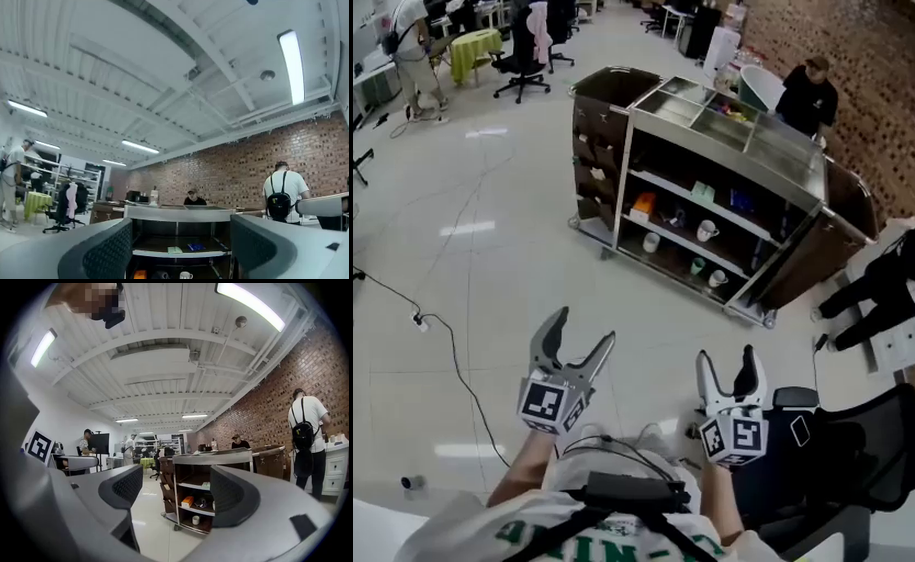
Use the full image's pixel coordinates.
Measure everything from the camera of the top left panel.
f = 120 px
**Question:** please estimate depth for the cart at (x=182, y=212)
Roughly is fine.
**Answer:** 70 cm.

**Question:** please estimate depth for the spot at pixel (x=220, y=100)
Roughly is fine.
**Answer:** 227 cm.

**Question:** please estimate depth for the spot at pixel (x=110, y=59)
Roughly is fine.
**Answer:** 134 cm.

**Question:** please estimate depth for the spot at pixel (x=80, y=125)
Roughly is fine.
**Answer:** 324 cm.

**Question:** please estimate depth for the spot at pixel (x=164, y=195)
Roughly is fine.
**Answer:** 400 cm.

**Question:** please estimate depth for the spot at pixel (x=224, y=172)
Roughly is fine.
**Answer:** 270 cm.

